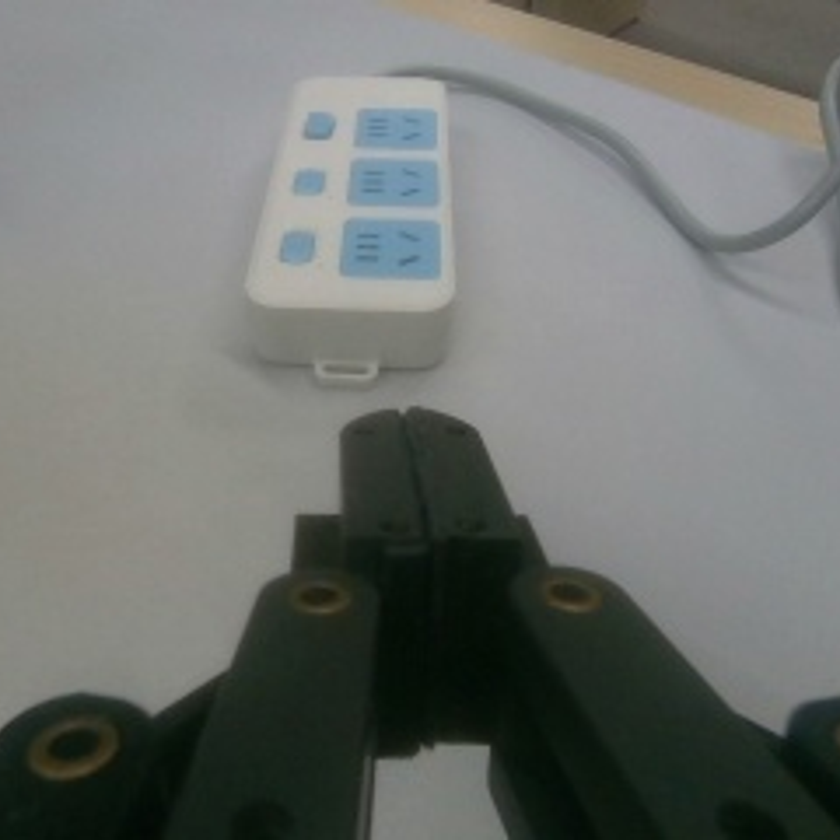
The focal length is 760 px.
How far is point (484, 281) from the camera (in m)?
0.302
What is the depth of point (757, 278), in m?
0.302
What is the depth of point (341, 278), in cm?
25.9
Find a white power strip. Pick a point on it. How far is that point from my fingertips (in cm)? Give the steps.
Where the fingertips would meet: pixel (395, 464), depth ≈ 11.2 cm
White power strip: pixel (348, 288), depth ≈ 25.6 cm
Forward = object depth − fingertip depth = 25.6 − 11.2 = 14.4 cm
Right of the fingertips ≈ -0.4 cm
Down from the fingertips ≈ -5.0 cm
Distance = √(forward² + right² + down²) = √(14.4² + (-0.4)² + (-5.0)²) = 15.2 cm
